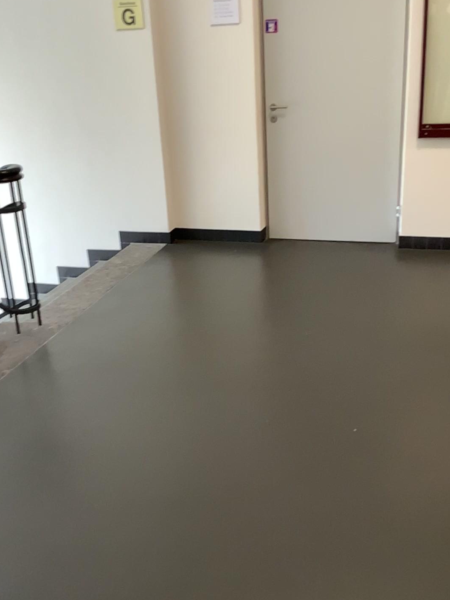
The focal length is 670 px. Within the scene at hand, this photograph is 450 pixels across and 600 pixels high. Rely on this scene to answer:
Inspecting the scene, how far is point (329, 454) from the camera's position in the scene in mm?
2601

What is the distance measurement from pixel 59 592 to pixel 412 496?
119 centimetres

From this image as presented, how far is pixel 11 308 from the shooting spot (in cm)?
375

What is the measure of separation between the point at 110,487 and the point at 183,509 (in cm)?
31

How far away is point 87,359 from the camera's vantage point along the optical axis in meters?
3.49

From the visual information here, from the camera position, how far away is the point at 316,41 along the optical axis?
4.64m

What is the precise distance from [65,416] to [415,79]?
3132mm

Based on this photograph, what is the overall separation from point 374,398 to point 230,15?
2970 mm

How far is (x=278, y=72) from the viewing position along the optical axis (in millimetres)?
4801

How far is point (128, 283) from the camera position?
4491mm

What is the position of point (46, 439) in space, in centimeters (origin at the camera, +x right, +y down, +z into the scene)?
(-73, 57, 280)

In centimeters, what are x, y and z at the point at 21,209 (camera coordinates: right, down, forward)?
(-114, -50, 376)

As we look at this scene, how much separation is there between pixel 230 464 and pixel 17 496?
780 mm

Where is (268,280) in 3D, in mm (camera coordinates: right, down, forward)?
(288, -130, 4393)

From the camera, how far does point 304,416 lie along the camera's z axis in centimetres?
287

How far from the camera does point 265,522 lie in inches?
89.6

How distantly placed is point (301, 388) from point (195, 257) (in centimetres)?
202

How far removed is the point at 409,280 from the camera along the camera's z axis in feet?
13.9
